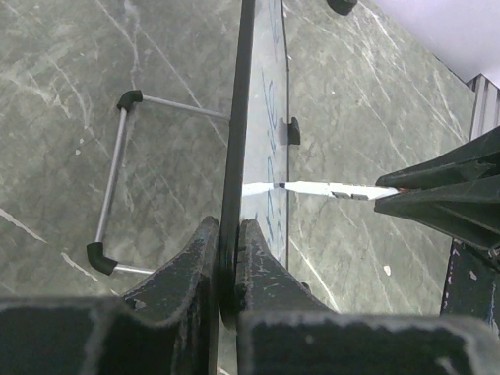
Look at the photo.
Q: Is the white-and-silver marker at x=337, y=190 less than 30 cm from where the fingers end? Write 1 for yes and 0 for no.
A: 1
